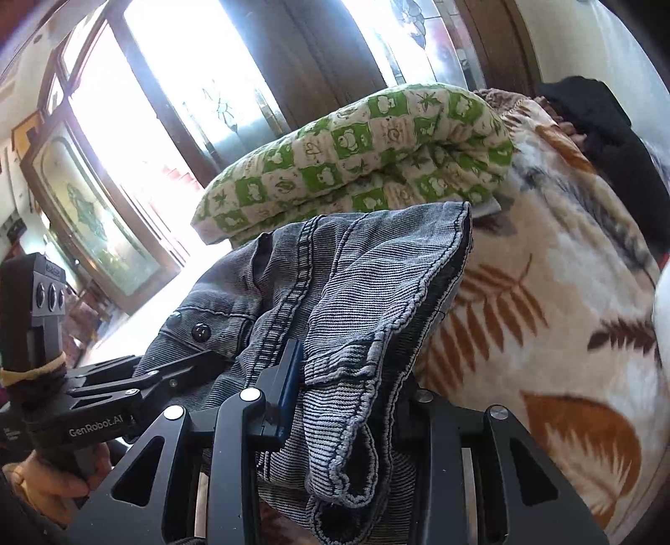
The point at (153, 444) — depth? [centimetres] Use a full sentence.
Looking through the camera, the point at (153, 444) is about 4.8 centimetres away.
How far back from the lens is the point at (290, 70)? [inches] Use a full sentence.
The point at (290, 70) appears at a camera distance of 28.0 inches.
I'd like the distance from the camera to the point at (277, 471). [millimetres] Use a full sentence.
The point at (277, 471) appears at a camera distance of 80 millimetres.
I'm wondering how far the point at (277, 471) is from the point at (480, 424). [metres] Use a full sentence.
distance from the point at (480, 424) to the point at (277, 471) is roughly 0.077 metres
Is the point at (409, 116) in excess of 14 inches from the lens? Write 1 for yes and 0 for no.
0
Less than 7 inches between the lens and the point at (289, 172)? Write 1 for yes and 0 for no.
0
